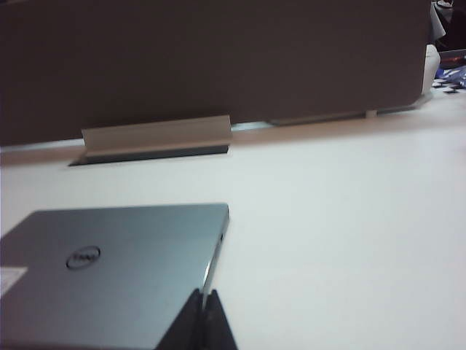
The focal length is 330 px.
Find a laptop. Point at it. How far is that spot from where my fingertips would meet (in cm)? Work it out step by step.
Where the fingertips would meet: at (206, 303), depth ≈ 9.6 cm
Laptop: at (109, 281), depth ≈ 36.5 cm
Forward = object depth - fingertip depth = 36.5 - 9.6 = 26.9 cm
Right of the fingertips ≈ -13.1 cm
Down from the fingertips ≈ 8.1 cm
Distance = sqrt(forward^2 + right^2 + down^2) = sqrt(26.9^2 + (-13.1)^2 + 8.1^2) = 31.0 cm
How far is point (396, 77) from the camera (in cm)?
71.0
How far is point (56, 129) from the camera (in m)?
0.86
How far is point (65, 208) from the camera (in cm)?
58.1
